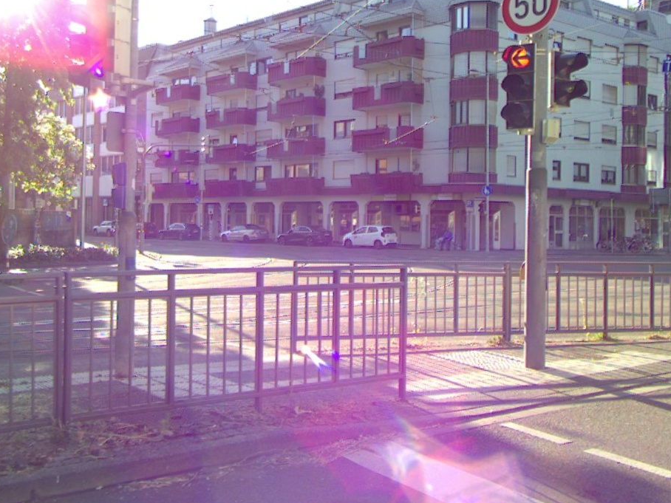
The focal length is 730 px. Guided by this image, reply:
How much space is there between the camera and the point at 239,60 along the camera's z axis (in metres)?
58.4

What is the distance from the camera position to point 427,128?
47.5 m

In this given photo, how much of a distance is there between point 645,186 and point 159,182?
38184 mm

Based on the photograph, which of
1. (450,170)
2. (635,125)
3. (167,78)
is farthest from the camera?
(167,78)

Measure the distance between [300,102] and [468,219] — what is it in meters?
14.7

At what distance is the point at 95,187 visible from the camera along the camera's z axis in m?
73.6

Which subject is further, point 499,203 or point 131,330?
point 499,203

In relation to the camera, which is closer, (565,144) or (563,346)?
(563,346)

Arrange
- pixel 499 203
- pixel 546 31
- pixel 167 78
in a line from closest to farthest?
pixel 546 31, pixel 499 203, pixel 167 78

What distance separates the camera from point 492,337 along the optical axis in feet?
30.0

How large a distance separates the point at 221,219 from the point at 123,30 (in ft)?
182

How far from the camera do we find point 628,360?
789 centimetres

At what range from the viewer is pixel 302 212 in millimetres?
60795

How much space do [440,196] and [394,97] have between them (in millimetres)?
7675

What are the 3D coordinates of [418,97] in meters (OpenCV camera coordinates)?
(5.17, -9.51, 47.82)

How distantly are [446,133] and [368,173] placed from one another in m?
5.68

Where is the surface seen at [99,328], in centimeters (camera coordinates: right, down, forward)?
(-309, 98, 926)

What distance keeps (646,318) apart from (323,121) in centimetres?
4237

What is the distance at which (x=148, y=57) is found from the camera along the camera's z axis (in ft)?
222

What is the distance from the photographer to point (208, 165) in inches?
2422

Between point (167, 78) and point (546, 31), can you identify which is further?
point (167, 78)

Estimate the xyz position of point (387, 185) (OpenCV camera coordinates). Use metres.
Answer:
(3.30, -4.20, 49.49)

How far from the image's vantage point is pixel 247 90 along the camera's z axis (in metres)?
58.1
